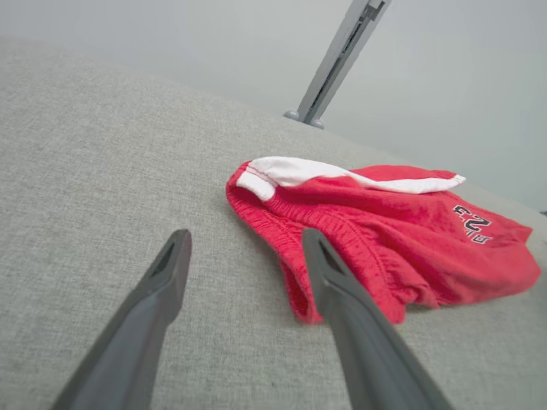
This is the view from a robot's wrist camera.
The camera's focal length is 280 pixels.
**Question:** Tell me if the surface at (510, 43) is nearer to the camera than 1 meter. Answer yes or no.
**Answer:** yes

**Question:** Tell me if the garment at (379, 244) is nearer to the camera than 0.08 meters. Answer yes or no.
**Answer:** no

**Question:** Tell me if the surface at (76, 106) is nearer to the camera than 0.1 meters. Answer yes or no.
**Answer:** no

**Question:** Tell me if the surface at (406, 263) is nearer to the camera than 0.4 meters. Answer yes or no.
**Answer:** yes

**Question:** Tell me if the surface at (101, 180) is nearer to the camera than 0.31 meters. Answer yes or no.
**Answer:** yes

**Question:** Tell me if the surface at (23, 106) is nearer to the camera than 0.1 meters. Answer yes or no.
**Answer:** no

